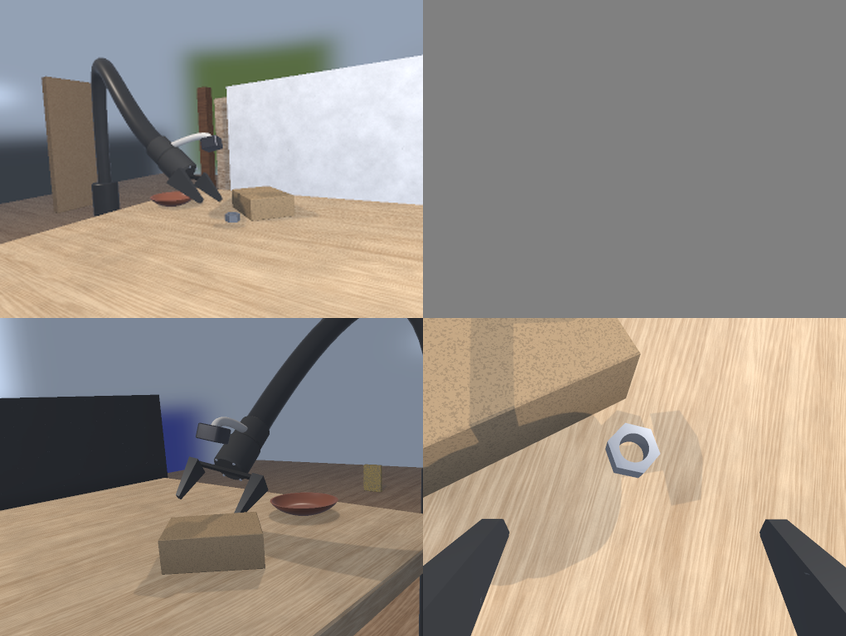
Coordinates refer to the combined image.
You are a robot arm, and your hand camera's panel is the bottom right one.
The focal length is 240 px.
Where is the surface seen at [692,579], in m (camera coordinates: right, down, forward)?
(0.033, 0.058, 0.136)

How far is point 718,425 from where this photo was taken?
0.161m

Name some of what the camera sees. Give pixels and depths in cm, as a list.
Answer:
- nut [637,438]: 13.9 cm
- box [507,382]: 9.5 cm

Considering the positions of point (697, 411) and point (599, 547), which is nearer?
point (599, 547)

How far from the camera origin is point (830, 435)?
18.0 centimetres

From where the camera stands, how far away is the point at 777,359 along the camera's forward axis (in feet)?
0.604

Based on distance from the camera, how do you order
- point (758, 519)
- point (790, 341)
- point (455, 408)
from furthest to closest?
point (790, 341) → point (758, 519) → point (455, 408)

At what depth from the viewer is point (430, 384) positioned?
0.090 m

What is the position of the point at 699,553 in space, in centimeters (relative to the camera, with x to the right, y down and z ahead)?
(3.8, 4.4, 14.1)

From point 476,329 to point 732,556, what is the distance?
0.168m

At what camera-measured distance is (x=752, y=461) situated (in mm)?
161

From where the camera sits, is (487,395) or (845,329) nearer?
(487,395)

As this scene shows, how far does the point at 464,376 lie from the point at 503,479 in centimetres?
5.2

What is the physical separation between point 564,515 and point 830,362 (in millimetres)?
236

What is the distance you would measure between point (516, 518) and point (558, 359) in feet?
0.257

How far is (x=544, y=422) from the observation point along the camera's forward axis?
0.390ft

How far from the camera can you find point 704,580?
138 mm

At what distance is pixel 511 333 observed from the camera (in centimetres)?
10.0
